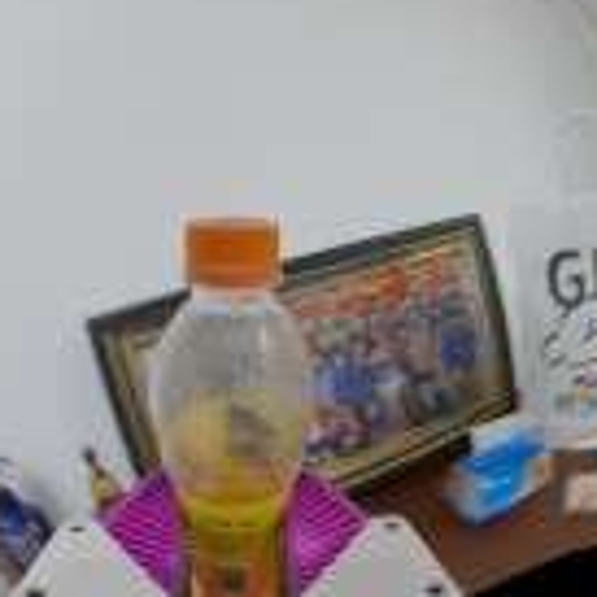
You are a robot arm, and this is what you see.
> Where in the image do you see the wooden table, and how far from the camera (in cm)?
464,542, 35.1 centimeters
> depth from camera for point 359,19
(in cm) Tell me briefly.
Approximately 57.7 centimeters.
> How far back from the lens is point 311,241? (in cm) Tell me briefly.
Roughly 56.5 centimeters from the viewpoint.
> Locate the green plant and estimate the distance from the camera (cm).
This photo doesn't show any green plant.
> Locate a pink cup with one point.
I can't answer that: there isn't a pink cup in the photo.
